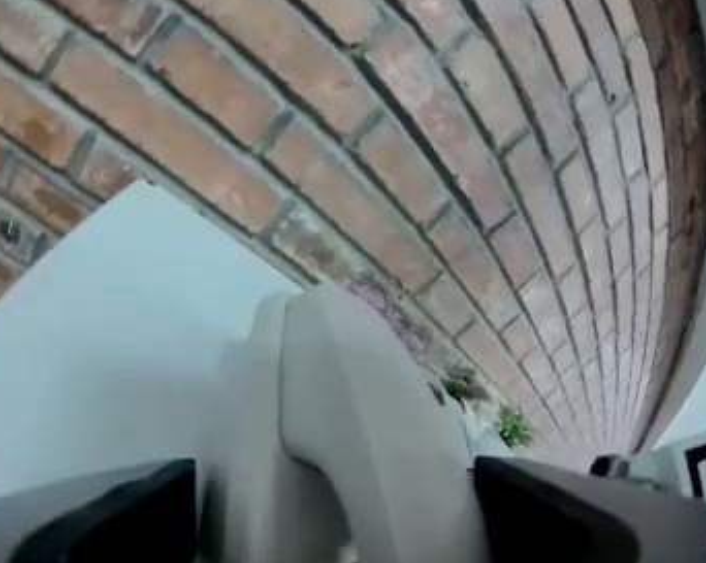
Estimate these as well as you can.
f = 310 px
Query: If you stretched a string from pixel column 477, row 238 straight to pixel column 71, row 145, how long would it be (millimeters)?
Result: Approx. 413 millimeters
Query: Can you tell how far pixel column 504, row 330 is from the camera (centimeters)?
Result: Approx. 45.9 centimeters
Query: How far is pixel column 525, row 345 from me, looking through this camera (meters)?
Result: Approx. 0.500 meters
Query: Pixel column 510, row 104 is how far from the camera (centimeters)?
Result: Approx. 27.8 centimeters
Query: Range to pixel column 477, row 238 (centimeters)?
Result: Approx. 35.3 centimeters
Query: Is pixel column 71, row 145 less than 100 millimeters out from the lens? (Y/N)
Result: N
